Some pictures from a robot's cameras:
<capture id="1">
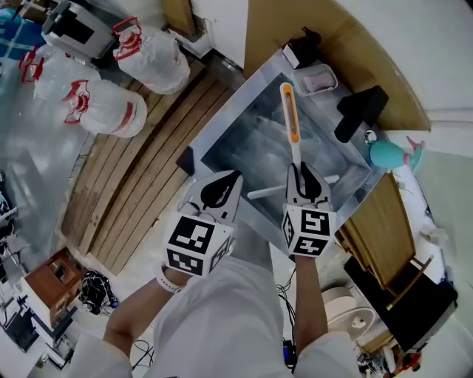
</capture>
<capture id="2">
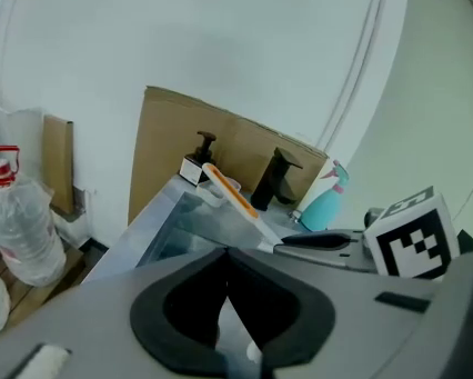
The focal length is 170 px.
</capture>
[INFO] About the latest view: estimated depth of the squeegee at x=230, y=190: 262 millimetres
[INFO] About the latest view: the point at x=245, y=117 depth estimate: 461 millimetres
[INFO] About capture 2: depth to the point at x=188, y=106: 438 millimetres
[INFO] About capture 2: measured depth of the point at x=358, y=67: 369 millimetres
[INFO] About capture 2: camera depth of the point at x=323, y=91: 419 millimetres
